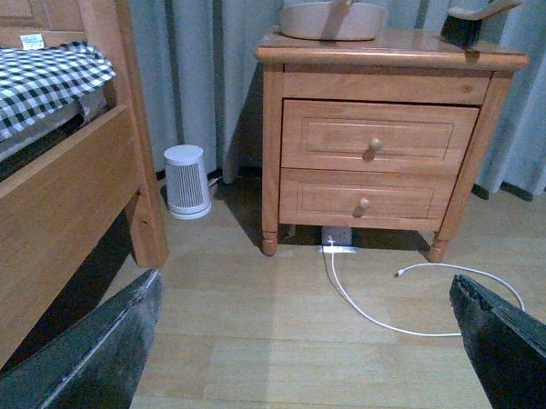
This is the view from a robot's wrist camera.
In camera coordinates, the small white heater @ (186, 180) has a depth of 102.0 cm.
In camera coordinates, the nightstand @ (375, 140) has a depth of 73.9 cm.
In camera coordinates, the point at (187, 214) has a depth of 106.6 cm.
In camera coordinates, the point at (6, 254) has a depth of 39.2 cm.
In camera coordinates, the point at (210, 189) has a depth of 121.9 cm.
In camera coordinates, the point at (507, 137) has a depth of 103.6 cm.
